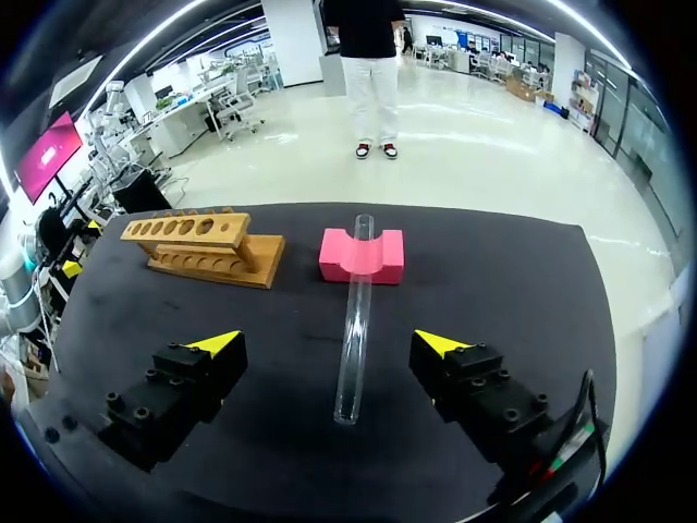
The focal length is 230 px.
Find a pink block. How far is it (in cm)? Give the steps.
Location: (378, 256)
Edges: (320, 255), (403, 257)
Span in the image = √((403 - 320)² + (257 - 255)²) = 83 px
True span ≈ 7.6 cm
Depth = focal length · true span / span in the image = 230 · 7.6 / 83 = 21.1 cm
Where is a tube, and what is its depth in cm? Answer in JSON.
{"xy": [350, 391], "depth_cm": 17.1}
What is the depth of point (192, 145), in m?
2.887
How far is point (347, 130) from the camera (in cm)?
215.9
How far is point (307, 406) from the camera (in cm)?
16.9
